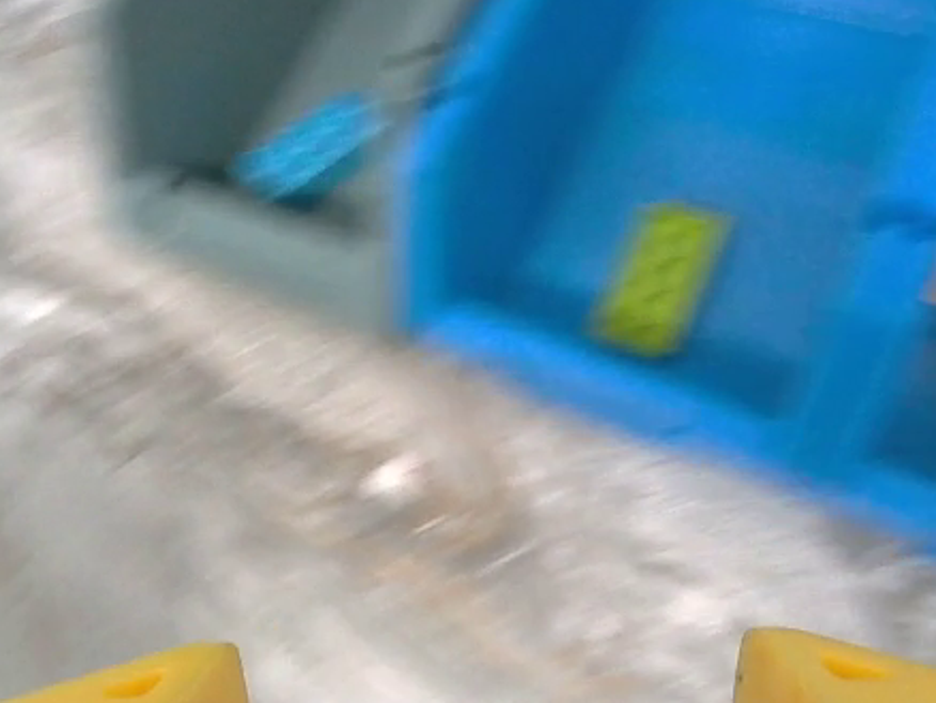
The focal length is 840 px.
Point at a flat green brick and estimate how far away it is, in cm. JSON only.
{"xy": [663, 276], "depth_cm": 34.2}
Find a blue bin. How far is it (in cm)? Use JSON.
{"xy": [800, 82], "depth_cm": 37.2}
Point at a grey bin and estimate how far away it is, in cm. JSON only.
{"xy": [257, 246], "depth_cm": 34.1}
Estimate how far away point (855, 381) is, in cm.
23.2
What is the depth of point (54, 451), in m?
0.395
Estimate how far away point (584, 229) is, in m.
0.370
